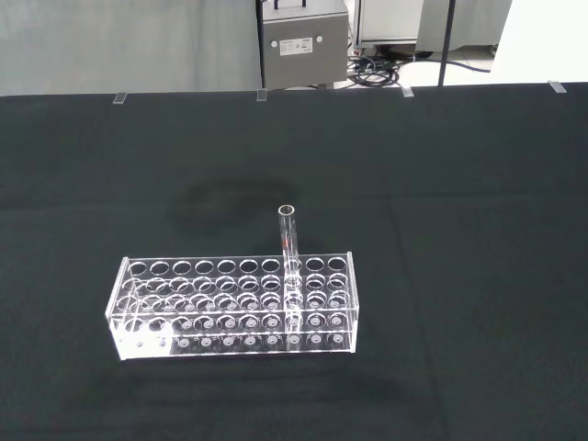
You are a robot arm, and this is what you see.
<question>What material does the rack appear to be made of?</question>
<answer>The rack appears to be made of clear plastic, such as acrylic.</answer>
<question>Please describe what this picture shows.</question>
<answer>The picture shows a transparent rack holding a single clear tube on a black-covered surface, with a grey box-like unit and dark cables in the background.</answer>
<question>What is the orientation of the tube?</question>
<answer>Upright</answer>
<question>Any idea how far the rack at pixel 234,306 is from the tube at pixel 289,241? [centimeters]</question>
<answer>9.4</answer>
